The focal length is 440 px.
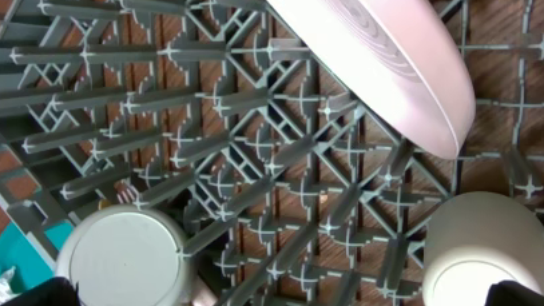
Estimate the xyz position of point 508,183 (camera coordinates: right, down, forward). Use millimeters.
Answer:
(168, 22, 304)

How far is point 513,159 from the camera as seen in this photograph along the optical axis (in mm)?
279

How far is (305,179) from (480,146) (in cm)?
13.2

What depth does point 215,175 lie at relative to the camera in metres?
0.387

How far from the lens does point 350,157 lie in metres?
0.330

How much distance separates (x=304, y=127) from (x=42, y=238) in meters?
0.246

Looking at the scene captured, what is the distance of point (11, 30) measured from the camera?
396 millimetres

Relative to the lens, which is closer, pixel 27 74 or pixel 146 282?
pixel 146 282

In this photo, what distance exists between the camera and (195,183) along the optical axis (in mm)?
401

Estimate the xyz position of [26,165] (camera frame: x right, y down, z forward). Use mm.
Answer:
(-235, 11, 419)

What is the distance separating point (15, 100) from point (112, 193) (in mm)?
129

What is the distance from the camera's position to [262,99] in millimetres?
347

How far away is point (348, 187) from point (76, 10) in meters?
0.265

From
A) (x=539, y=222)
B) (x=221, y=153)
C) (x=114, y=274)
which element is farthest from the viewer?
(x=221, y=153)

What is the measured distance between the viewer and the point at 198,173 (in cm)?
39.7

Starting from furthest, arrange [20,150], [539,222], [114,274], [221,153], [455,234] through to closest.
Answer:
[20,150]
[221,153]
[114,274]
[539,222]
[455,234]

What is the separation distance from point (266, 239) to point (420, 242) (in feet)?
0.415

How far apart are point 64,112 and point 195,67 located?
0.523 feet

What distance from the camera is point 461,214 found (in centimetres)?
26.8

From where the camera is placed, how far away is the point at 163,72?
0.404m

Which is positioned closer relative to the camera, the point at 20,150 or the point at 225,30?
the point at 225,30

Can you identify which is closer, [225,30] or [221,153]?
[225,30]

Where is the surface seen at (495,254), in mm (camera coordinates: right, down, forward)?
(114, 52, 219)
